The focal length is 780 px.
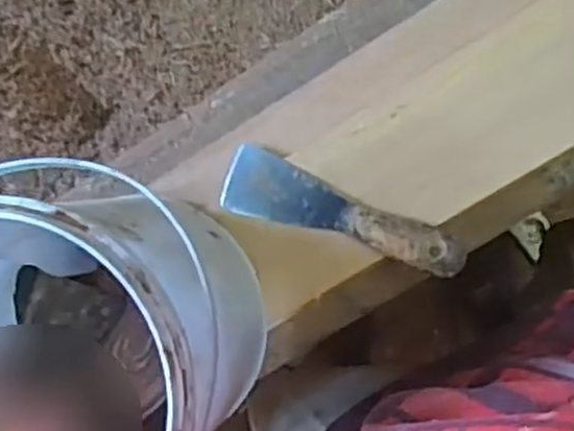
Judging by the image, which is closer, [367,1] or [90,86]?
[367,1]

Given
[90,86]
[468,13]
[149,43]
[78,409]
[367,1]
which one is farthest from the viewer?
[90,86]

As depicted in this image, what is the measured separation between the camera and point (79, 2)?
3.274ft

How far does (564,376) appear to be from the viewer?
1.358 ft

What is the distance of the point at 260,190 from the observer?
531 millimetres

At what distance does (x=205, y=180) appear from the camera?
549 mm

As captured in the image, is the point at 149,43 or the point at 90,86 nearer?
the point at 149,43

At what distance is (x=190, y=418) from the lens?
35.9 cm

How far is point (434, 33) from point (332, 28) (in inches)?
3.67

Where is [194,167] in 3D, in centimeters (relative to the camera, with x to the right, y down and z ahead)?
(-6.4, -3.4, 55.6)

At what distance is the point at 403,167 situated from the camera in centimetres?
52.5

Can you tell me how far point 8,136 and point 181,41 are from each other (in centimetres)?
38.8

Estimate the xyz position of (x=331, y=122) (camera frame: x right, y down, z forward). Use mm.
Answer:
(30, -63, 526)

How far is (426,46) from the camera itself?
512mm

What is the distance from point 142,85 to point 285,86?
520 millimetres

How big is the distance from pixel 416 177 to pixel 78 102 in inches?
30.00

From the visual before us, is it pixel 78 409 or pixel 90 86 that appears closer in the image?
pixel 78 409

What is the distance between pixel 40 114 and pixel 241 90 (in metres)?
0.67

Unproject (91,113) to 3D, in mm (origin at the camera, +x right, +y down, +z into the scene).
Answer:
(-290, -153, 1185)

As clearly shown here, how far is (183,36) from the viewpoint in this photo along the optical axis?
958 mm

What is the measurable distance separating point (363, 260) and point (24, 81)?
2.503 feet

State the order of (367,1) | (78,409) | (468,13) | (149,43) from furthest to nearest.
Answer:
(149,43) > (367,1) > (468,13) > (78,409)

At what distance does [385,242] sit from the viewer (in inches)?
19.57
